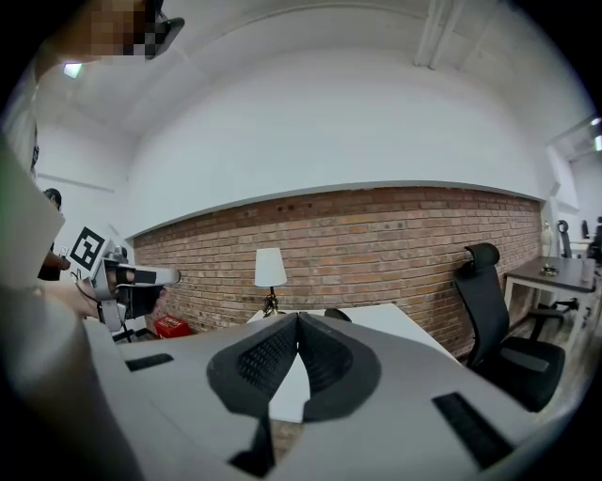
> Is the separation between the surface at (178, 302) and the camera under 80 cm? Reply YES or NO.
NO
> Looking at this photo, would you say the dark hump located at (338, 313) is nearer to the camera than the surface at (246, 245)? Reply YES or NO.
YES
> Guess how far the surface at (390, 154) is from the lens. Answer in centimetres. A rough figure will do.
Around 63 cm.
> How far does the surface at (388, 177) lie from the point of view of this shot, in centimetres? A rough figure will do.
I'd say 64 cm.
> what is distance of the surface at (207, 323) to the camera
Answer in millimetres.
It's about 999 mm away.
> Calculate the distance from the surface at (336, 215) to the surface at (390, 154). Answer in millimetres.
Close to 473 mm.
